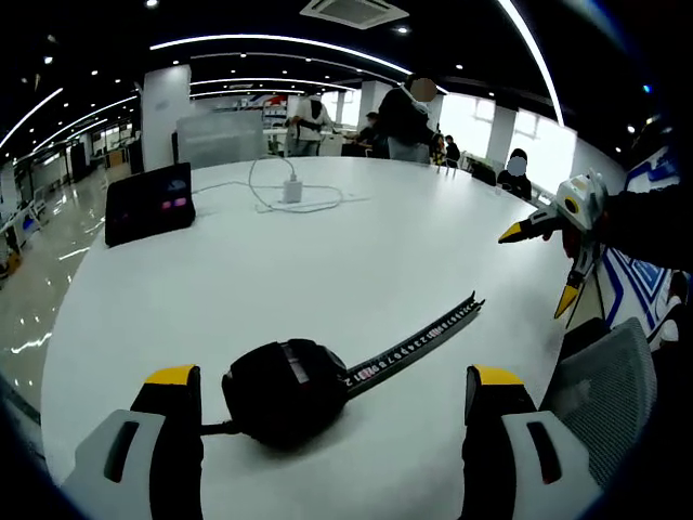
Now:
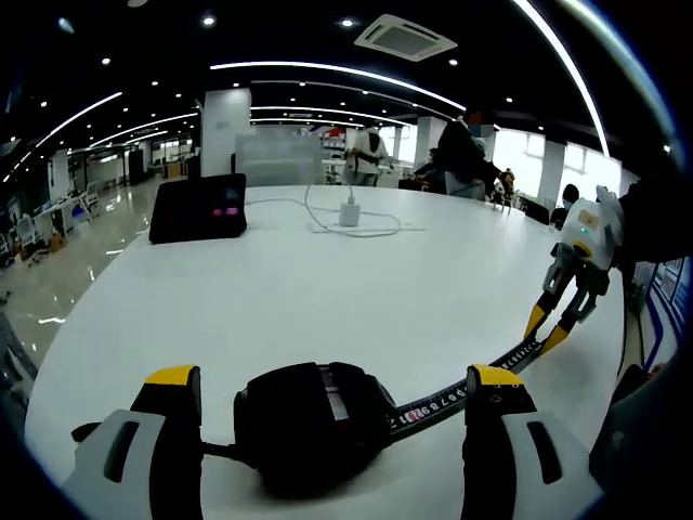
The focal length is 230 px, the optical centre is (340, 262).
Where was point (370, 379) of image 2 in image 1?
[321, 349]
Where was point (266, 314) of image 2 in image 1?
[228, 300]
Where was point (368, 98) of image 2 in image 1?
[311, 65]
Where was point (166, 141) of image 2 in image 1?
[106, 129]
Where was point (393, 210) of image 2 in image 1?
[336, 181]
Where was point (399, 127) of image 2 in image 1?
[342, 91]
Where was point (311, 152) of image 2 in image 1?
[252, 125]
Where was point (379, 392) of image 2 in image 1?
[329, 358]
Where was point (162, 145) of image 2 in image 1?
[103, 134]
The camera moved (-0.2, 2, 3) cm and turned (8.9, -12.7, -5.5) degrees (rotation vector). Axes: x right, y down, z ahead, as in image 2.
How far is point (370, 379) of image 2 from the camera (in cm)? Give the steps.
Same point in image 1: (321, 349)
Lens distortion: too large to triangulate
Depth by eye ≈ 10.4 cm
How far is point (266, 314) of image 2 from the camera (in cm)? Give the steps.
Same point in image 1: (228, 300)
Lens distortion: too large to triangulate
Depth by eye ≈ 25.3 cm
